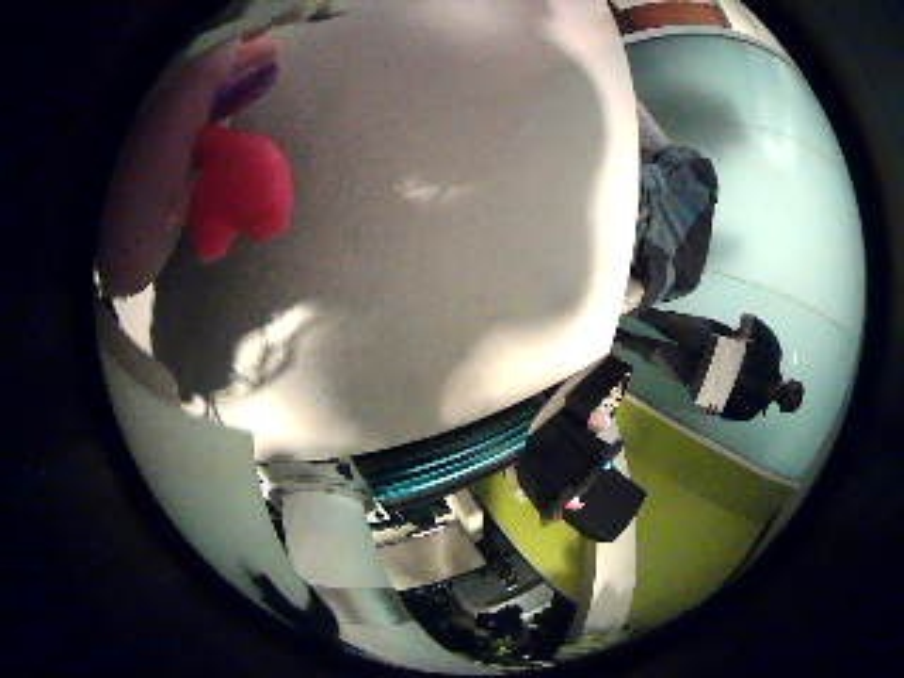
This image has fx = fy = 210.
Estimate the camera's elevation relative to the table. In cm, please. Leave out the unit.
10.1
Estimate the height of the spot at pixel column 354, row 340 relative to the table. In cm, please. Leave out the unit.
0.0
